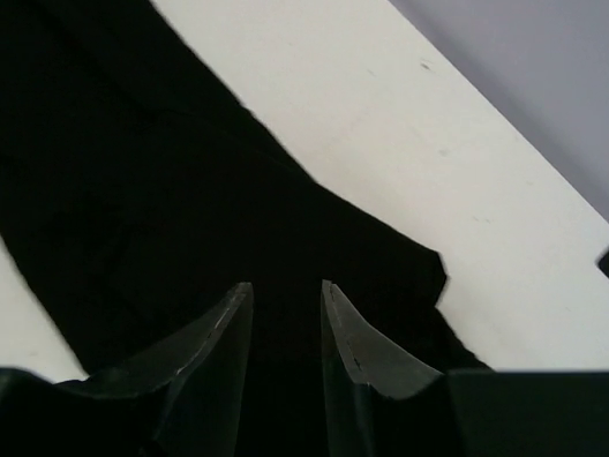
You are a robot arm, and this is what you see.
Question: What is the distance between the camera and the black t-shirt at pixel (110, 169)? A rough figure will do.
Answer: Approx. 30 cm

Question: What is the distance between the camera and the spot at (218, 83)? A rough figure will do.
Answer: Approx. 35 cm

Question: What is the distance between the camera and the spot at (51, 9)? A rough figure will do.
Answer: Approx. 34 cm

